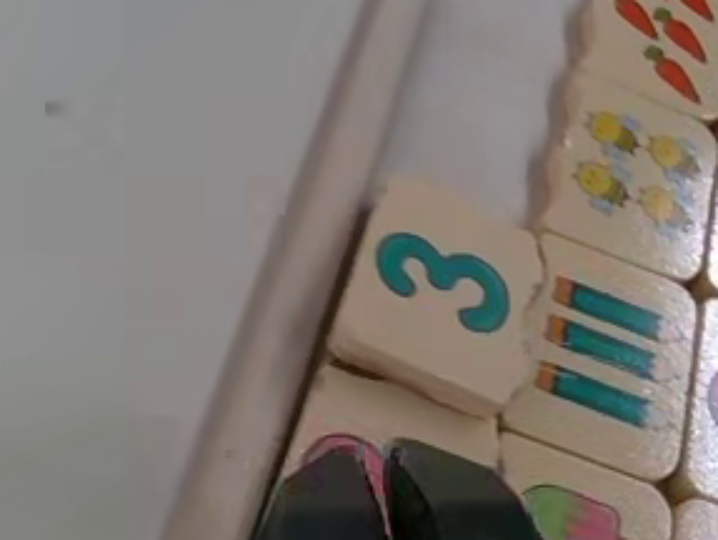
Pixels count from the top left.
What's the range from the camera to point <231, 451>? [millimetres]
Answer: 130mm
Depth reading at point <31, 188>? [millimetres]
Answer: 144mm
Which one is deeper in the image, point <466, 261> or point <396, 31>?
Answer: Point <396, 31>
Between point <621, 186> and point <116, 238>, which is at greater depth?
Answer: Point <621, 186>
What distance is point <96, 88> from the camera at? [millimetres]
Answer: 156mm
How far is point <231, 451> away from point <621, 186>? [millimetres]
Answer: 82mm
